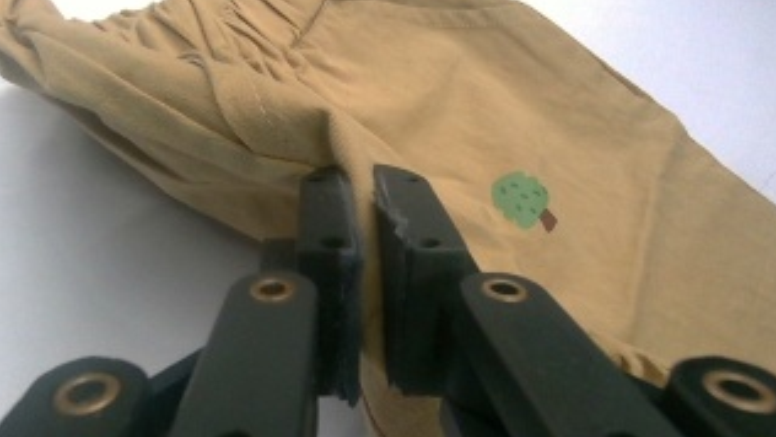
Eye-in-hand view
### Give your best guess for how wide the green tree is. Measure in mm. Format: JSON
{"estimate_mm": 29}

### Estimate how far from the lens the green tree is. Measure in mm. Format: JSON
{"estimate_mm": 228}

